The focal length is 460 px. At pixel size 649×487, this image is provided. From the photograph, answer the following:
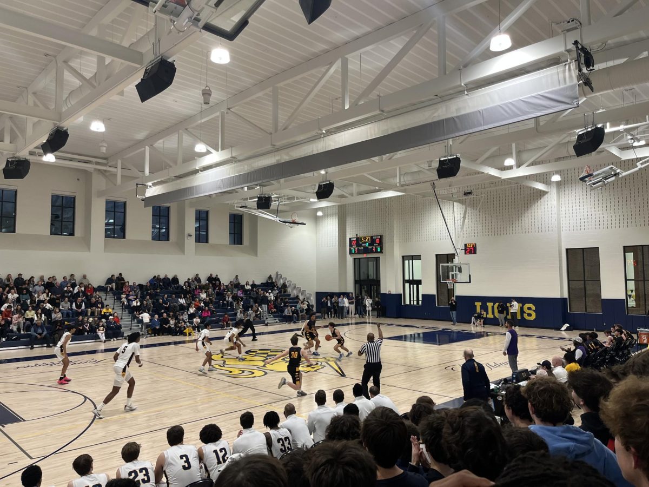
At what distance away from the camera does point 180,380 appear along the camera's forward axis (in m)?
12.5

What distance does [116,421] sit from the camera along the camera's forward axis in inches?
352

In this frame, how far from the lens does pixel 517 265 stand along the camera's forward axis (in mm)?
24469

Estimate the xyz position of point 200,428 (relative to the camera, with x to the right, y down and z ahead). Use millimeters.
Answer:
(-2282, 3396, 8406)

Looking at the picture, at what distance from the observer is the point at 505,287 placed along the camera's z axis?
2489 centimetres

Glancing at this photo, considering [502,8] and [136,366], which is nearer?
[502,8]

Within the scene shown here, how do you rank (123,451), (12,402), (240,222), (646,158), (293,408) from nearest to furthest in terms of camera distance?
(123,451)
(293,408)
(12,402)
(646,158)
(240,222)

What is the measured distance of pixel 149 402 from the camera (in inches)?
406

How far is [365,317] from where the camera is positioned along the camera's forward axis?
1201 inches

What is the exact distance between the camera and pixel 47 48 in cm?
1105

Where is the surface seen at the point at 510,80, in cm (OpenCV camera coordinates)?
(339, -297, 834)

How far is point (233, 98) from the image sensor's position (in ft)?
44.2

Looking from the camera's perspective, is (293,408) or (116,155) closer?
(293,408)

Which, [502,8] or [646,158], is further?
[646,158]

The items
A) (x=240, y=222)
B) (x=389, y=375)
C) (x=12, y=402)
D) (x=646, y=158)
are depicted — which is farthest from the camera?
(x=240, y=222)

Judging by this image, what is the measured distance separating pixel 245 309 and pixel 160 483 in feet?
74.8

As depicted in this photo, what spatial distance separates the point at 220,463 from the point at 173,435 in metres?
0.66

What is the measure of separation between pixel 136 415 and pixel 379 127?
824 centimetres

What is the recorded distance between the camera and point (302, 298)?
33.3 metres

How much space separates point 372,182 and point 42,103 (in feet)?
41.8

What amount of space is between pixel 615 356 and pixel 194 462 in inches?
418

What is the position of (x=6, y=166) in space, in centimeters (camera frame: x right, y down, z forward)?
(-1015, -245, 1461)

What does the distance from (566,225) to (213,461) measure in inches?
884
